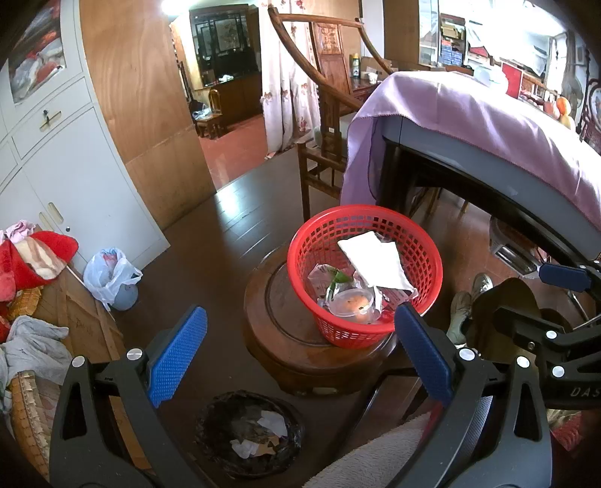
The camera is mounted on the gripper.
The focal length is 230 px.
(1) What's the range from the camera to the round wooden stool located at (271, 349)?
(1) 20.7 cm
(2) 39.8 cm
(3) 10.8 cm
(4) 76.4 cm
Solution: (2) 39.8 cm
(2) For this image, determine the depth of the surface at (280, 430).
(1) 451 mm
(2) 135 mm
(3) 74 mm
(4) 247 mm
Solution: (1) 451 mm
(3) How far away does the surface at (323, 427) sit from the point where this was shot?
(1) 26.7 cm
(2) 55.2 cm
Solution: (2) 55.2 cm
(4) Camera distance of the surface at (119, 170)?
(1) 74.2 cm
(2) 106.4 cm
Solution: (1) 74.2 cm
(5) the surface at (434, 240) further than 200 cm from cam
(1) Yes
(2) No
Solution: (2) No
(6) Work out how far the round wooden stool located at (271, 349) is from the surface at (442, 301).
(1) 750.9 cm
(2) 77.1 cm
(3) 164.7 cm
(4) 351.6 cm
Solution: (2) 77.1 cm
